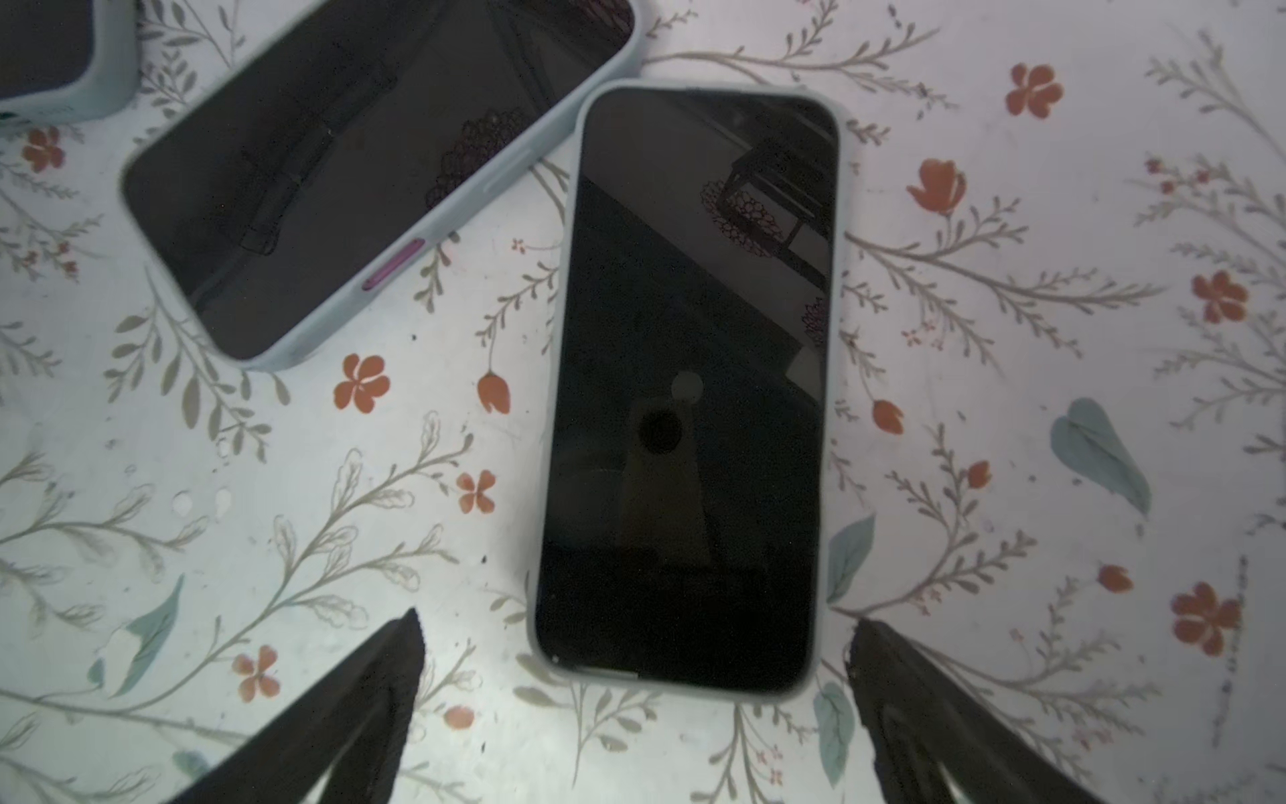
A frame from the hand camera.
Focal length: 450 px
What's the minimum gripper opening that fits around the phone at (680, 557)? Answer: 7.1 cm
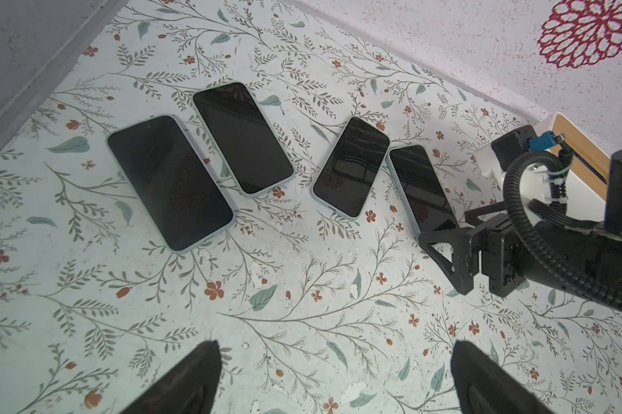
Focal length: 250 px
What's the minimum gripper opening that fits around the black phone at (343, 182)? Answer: 7.0 cm
